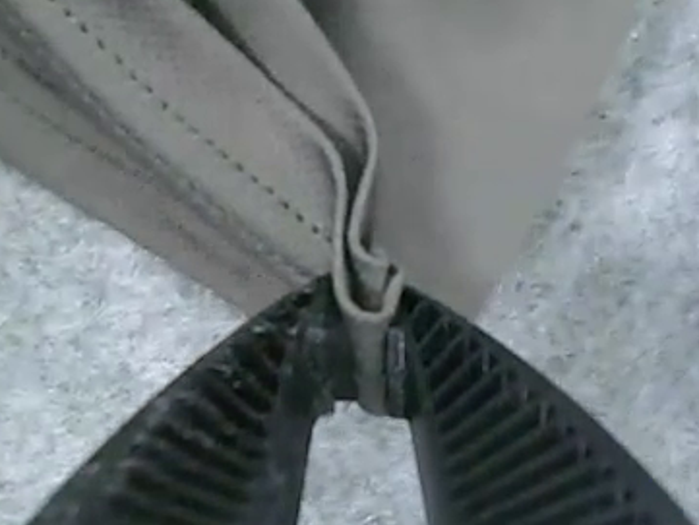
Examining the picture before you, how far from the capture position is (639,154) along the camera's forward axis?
6.66 inches

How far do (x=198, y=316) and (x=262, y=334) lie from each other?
0.060m

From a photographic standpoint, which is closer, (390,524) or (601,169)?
(601,169)

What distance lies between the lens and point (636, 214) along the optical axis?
6.82 inches

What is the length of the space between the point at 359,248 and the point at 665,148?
0.248 feet

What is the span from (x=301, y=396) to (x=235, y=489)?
0.068 feet

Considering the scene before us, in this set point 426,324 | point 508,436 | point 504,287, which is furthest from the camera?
point 504,287

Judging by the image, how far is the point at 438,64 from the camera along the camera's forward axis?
153mm

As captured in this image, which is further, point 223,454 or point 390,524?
point 390,524

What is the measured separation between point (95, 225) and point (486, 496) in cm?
10.3

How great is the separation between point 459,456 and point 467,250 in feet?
0.232

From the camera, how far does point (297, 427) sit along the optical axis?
0.362 ft

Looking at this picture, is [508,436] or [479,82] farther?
[479,82]

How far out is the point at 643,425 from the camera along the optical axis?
18.9 cm

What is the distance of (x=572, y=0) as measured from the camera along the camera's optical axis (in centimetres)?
15.0

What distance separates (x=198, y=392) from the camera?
0.106 m

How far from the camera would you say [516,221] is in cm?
16.4

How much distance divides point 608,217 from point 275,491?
10.1cm

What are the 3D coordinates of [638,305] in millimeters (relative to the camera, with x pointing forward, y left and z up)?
(180, -60, -9)

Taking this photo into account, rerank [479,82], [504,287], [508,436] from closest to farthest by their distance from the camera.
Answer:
[508,436] < [479,82] < [504,287]

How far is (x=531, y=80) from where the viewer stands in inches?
6.06

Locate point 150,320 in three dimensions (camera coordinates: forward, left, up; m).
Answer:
(0.176, 0.038, -0.011)

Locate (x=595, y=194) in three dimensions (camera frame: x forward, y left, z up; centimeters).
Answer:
(17.1, -4.9, 1.3)
